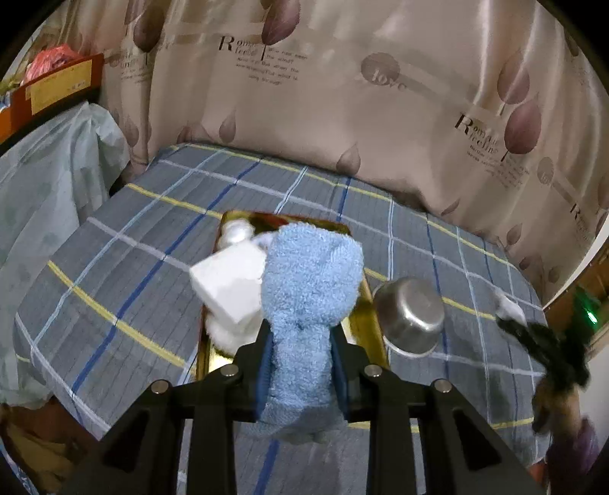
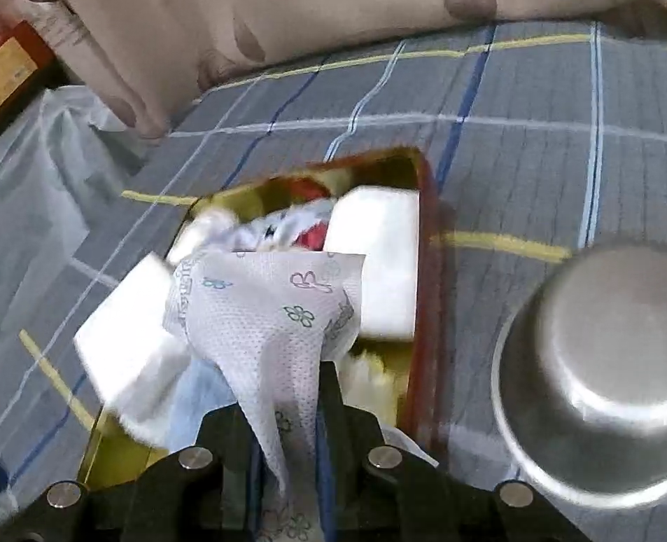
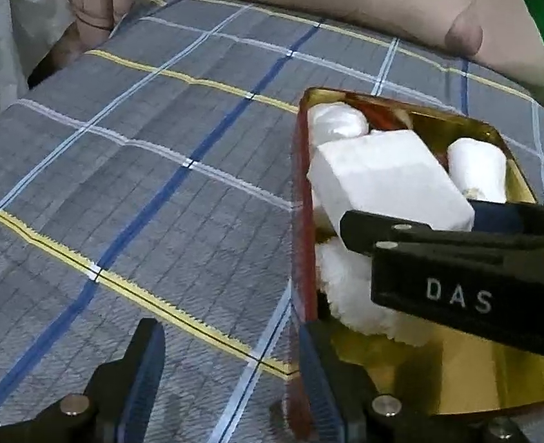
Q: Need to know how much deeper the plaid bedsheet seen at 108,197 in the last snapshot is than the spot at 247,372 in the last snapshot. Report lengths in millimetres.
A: about 59 millimeters
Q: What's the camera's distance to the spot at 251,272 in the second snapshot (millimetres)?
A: about 118 millimeters
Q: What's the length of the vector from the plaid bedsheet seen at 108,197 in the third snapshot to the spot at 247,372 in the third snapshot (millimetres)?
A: about 149 millimeters
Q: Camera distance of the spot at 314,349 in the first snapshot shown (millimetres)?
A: about 95 millimeters
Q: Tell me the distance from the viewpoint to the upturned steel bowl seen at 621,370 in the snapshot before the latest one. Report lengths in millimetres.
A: about 129 millimeters
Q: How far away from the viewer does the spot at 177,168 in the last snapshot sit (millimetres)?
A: about 279 millimeters
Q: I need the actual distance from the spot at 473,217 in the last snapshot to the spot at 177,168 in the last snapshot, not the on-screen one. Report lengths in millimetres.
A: about 199 millimeters
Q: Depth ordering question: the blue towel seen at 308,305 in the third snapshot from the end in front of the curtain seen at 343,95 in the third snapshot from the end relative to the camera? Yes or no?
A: yes
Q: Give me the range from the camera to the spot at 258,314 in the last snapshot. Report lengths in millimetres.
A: about 215 millimeters
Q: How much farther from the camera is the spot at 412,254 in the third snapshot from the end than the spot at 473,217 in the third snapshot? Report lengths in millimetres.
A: 214 millimeters
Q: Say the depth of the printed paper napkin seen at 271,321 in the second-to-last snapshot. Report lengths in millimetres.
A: about 100 millimeters
